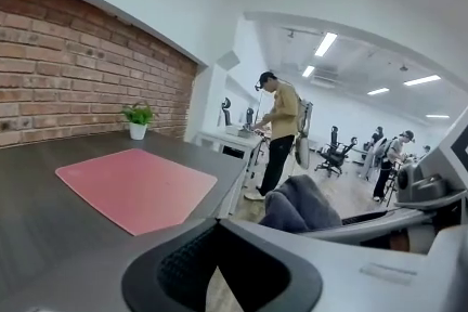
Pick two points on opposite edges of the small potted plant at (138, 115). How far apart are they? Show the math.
True size: about 18.5 cm
Endpoints: (135, 104), (145, 134)
Apparent size = sqrt((145 - 135)^2 + (134 - 104)^2) = 32 px
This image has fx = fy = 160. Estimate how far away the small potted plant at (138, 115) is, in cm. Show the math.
Distance = focal length * true size / apparent size = 160 * 18.5 / 32 = 92.5 cm
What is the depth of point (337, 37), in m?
2.573
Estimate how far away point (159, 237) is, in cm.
7.5
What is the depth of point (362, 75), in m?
3.643
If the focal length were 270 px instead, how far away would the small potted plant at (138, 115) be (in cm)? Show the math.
Distance = focal length * true size / apparent size = 270 * 18.5 / 32 = 156.1 cm
